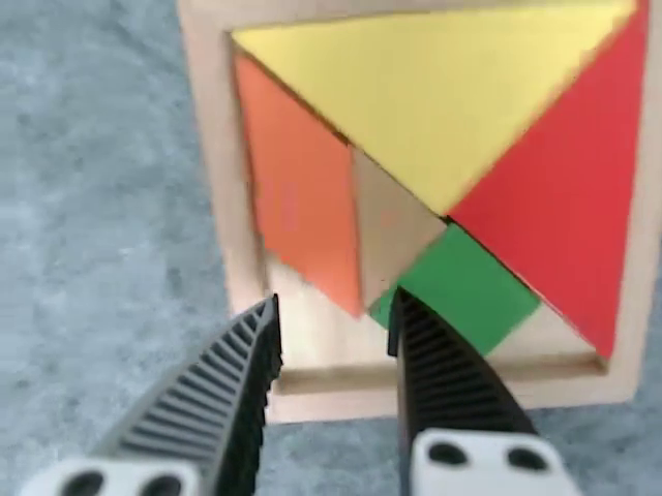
<question>What is the Euclidean distance between the point at (55, 285) and the yellow triangle located at (445, 93)? Say it as you would aloud.</question>
<answer>Twelve centimetres.</answer>
<question>Which is closer to where the photo was taken from, the yellow triangle located at (445, 93) or the point at (55, 285)?</question>
<answer>The yellow triangle located at (445, 93).</answer>
<question>Depth-wise, which is further back, the tray located at (208, 155) or the point at (326, 370)?</question>
<answer>The point at (326, 370).</answer>
